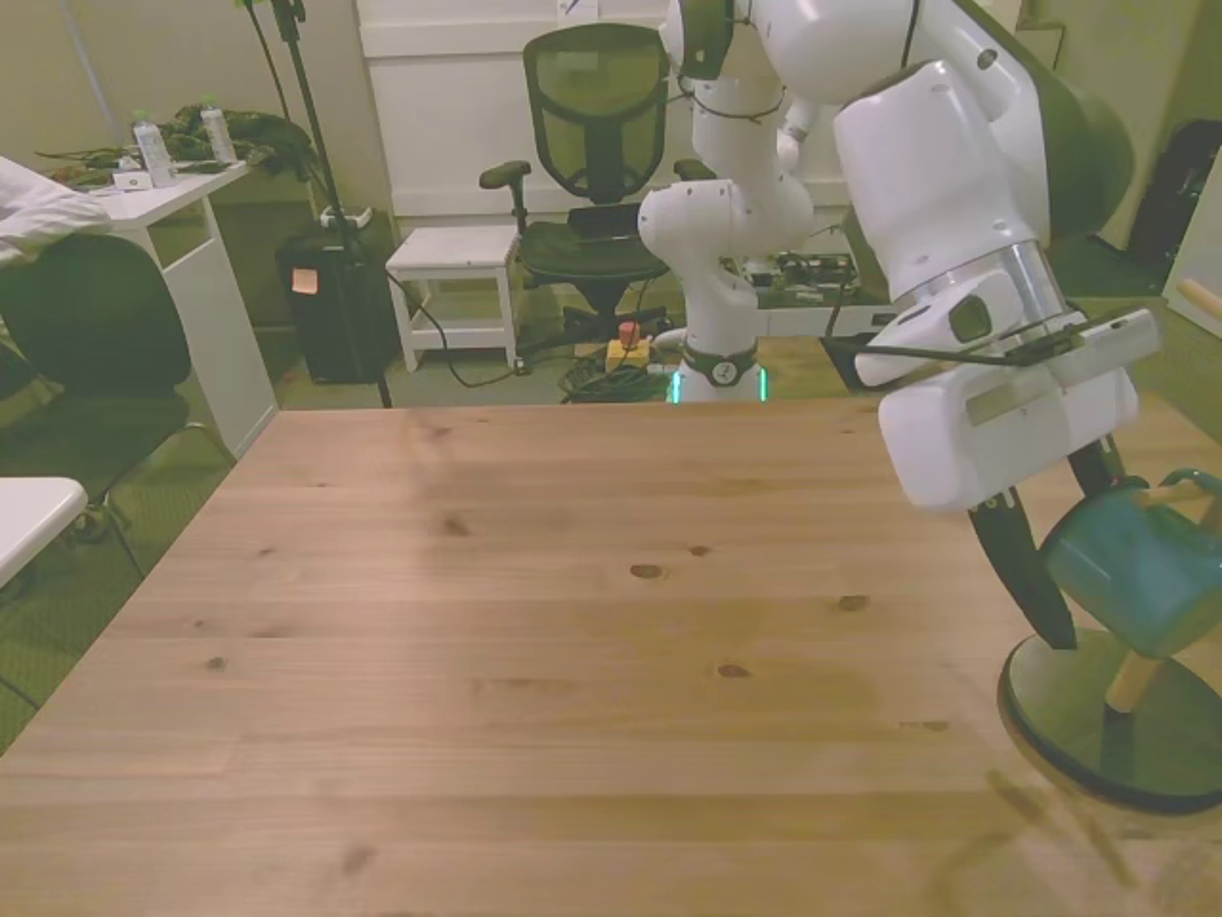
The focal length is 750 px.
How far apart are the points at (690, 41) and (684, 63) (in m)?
0.028
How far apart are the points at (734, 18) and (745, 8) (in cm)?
2.2
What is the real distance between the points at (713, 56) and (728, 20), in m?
0.035
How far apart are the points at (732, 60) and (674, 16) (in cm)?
7.2
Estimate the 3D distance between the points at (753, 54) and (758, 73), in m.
0.032
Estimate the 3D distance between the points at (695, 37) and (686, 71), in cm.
4.4
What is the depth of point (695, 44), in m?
0.760
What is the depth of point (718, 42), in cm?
74.8
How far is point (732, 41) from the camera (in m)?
0.759
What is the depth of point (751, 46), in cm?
76.3
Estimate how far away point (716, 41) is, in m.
0.750
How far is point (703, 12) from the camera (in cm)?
74.0
